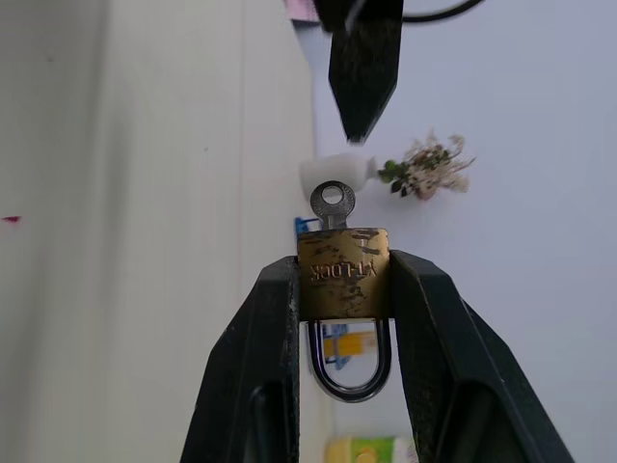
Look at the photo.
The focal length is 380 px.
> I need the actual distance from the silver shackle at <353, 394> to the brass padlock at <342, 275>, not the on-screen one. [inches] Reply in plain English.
The estimated distance from the brass padlock at <342, 275> to the silver shackle at <353, 394> is 1.3 inches.
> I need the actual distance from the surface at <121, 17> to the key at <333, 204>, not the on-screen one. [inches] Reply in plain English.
The estimated distance from the key at <333, 204> to the surface at <121, 17> is 8.6 inches.
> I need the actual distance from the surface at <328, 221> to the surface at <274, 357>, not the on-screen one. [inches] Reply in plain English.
The estimated distance from the surface at <274, 357> to the surface at <328, 221> is 2.0 inches.
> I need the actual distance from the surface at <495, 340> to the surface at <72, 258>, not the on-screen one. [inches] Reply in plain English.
The estimated distance from the surface at <72, 258> to the surface at <495, 340> is 7.2 inches.
